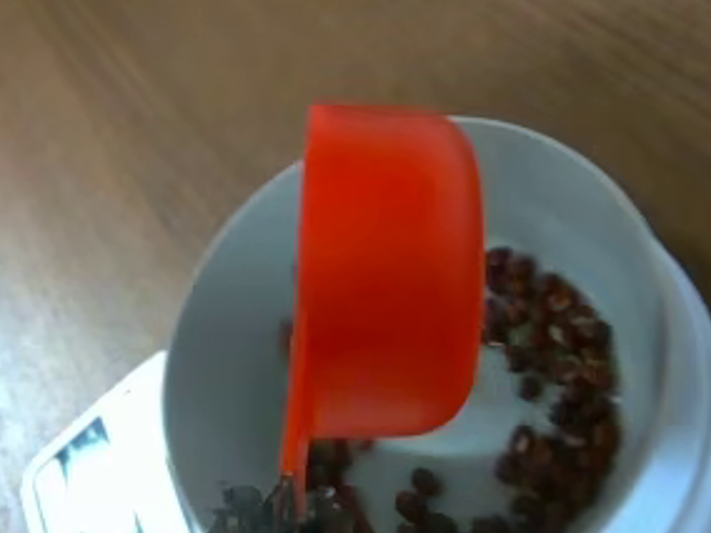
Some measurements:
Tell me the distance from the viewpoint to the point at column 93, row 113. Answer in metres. Approximately 0.406 meters
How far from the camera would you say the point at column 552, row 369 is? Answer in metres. Approximately 0.209 meters
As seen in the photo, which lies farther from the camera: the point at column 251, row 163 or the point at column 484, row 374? The point at column 251, row 163
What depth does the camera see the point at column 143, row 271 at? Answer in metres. Approximately 0.343 meters
